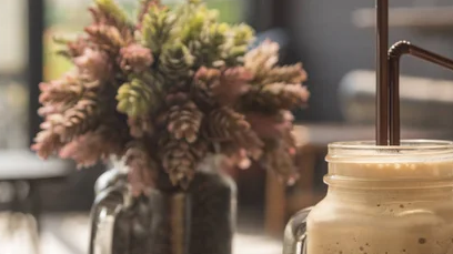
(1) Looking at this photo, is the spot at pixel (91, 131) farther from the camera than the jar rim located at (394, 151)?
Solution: Yep
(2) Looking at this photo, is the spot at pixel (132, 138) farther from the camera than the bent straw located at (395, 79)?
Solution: Yep
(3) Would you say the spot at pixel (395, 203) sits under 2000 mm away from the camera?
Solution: Yep
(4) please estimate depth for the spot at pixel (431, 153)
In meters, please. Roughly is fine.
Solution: Approximately 0.82 m.
